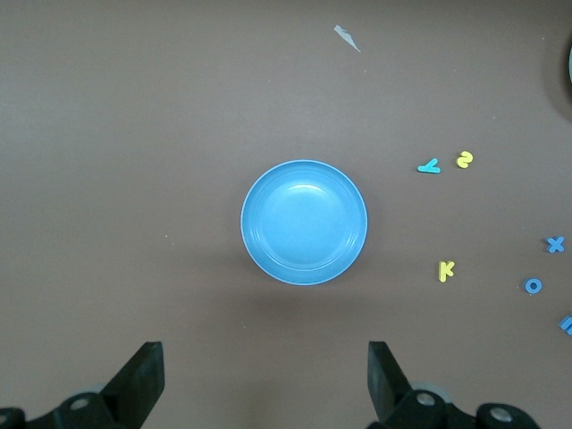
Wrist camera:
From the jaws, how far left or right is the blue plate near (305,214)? 3.6 centimeters right
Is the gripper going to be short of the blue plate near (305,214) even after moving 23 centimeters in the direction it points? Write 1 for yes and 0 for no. 1
